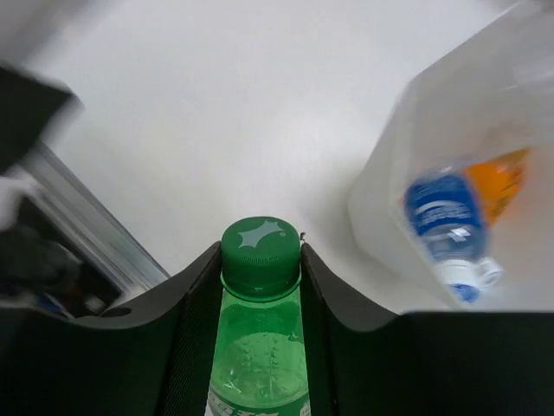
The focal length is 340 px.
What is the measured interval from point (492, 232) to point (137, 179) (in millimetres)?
525

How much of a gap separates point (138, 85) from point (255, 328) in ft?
1.625

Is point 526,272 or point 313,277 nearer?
point 313,277

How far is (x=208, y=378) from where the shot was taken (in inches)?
4.51

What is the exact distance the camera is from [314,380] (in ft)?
0.311

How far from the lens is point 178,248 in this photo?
490 millimetres

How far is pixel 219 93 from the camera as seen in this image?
0.510m

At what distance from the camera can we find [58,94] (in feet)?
0.764

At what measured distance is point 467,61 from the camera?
0.233m

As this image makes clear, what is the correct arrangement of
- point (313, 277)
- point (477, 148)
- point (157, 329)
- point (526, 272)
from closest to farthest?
1. point (157, 329)
2. point (313, 277)
3. point (477, 148)
4. point (526, 272)

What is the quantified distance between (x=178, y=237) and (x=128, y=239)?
75mm

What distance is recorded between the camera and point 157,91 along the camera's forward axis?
0.512 metres

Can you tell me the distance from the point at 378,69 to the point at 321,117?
0.114m

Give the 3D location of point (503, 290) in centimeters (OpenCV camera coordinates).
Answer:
(32.2, 11.0, 47.7)

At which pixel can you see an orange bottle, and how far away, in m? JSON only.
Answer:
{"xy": [499, 178], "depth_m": 0.326}

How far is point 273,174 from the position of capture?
49.8 centimetres

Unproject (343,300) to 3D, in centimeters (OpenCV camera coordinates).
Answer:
(1.7, 2.2, 8.7)

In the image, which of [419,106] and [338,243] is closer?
[419,106]
